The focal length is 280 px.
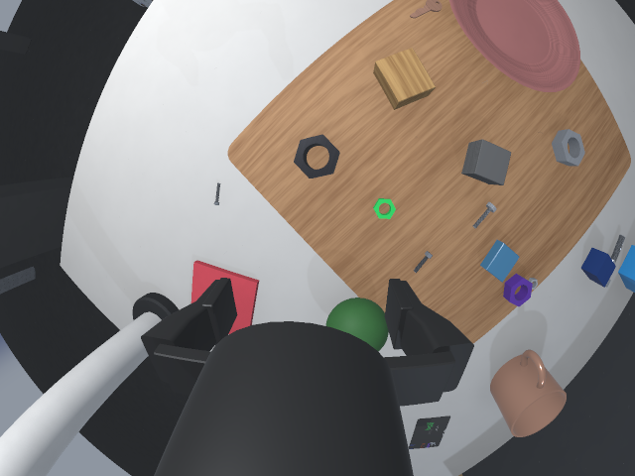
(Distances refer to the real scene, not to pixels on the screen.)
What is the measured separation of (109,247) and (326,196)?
0.333 metres

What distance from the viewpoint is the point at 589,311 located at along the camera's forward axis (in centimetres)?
26.0

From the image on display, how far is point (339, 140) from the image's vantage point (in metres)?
0.263

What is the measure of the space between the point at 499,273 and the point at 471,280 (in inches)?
1.35

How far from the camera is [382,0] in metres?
0.220

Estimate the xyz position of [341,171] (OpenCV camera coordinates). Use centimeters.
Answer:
(2.4, -6.7, 27.0)

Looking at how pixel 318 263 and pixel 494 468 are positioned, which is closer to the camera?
pixel 318 263

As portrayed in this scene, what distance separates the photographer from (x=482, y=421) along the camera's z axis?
322 mm

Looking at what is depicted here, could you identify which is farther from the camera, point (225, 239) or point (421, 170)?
point (225, 239)

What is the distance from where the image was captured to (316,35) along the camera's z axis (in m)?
0.240

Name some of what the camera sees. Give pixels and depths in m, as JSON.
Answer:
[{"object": "block", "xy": [403, 78], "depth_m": 0.212}, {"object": "tile", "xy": [240, 288], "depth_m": 0.305}, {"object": "nut", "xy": [389, 212], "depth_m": 0.265}, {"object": "bolt", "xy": [485, 213], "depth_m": 0.252}, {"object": "ball", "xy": [360, 320], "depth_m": 0.243}]

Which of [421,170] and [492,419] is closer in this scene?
[421,170]

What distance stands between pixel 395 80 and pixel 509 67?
0.142 metres

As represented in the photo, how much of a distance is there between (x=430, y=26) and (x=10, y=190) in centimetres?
166.3

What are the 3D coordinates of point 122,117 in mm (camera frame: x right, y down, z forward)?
(-268, -166, 287)

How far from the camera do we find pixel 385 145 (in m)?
0.259

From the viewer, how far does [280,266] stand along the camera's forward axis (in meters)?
0.301

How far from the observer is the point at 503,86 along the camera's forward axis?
22.3 cm
